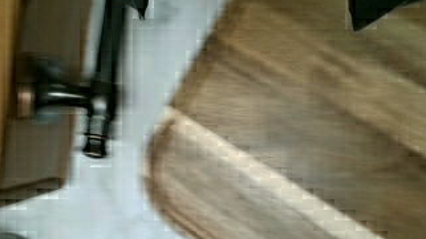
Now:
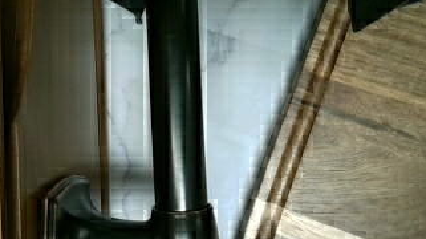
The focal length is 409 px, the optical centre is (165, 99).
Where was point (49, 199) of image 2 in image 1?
[39, 61]
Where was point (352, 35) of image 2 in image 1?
[245, 17]
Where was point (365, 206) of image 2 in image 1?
[229, 122]
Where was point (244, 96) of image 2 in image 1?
[176, 45]
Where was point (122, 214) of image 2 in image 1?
hidden
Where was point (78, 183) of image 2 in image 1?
[58, 64]
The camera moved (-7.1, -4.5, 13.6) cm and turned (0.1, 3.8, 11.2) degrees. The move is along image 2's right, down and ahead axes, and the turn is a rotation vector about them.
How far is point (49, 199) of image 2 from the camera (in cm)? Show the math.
Match in image 1: (39, 61)
Lens distortion: small
Without the rotation = (39, 61) rotated by (-0.1, -3.8, -11.2) degrees = (4, 89)
Parallax in y = 89 - 199 = -110 px
Pixels from centre = 89 - 99 = -10 px
Depth = (focal length * move down - pixels from centre * move ahead) / parallax = (409 * (-4.5) - (-10) * 13.6) / (-110) = (-1840.5 - (-136)) / (-110) = -1704.5 / (-110) = 15.5 cm
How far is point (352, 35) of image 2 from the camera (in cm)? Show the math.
Match in image 1: (245, 17)
Lens distortion: small
Without the rotation = (245, 17) rotated by (-0.1, -3.8, -11.2) degrees = (200, 7)
Parallax in x = 200 - 352 = -152 px
Pixels from centre = 200 - 165 = 35 px
Depth = (focal length * move right - pixels from centre * move ahead) / parallax = (409 * (-7.1) - 35 * 13.6) / (-152) = (-2903.9 - 476) / (-152) = -3379.9 / (-152) = 22.2 cm
